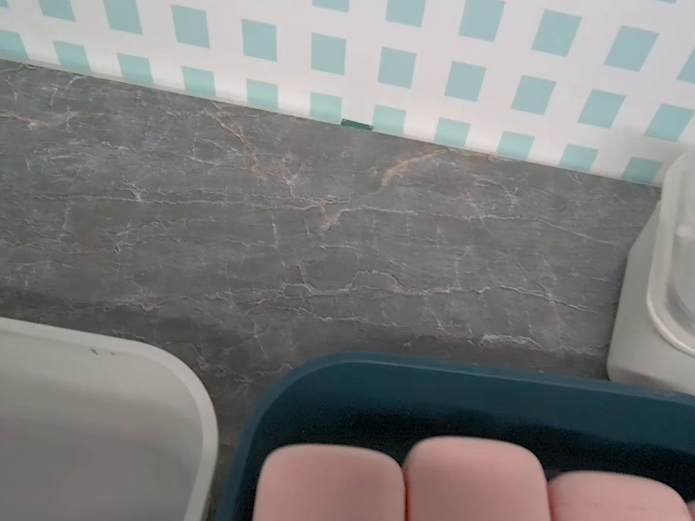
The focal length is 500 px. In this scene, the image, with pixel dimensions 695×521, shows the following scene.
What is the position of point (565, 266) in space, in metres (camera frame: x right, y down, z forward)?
(0.161, 0.005, 0.362)

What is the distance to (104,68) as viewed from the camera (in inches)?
19.76

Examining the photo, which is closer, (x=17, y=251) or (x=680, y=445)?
(x=680, y=445)

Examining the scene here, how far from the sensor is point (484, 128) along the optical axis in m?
0.464

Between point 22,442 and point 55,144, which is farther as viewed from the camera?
point 55,144

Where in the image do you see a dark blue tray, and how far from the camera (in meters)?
(446, 403), 0.241 meters

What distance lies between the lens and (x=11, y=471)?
0.804 feet

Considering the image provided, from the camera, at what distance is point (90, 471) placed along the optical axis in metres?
0.247

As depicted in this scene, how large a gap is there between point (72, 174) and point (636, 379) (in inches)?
15.76

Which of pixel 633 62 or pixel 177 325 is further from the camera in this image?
pixel 633 62

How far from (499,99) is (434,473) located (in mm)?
348

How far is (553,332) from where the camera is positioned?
0.324m

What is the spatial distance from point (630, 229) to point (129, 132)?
1.333ft

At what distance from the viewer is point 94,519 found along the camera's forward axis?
0.234 metres

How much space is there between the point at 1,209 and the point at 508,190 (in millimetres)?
370

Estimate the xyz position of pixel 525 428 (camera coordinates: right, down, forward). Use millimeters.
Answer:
(92, 81, 248)

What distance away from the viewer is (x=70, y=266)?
33.1 centimetres

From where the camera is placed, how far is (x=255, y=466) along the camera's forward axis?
20.2 cm
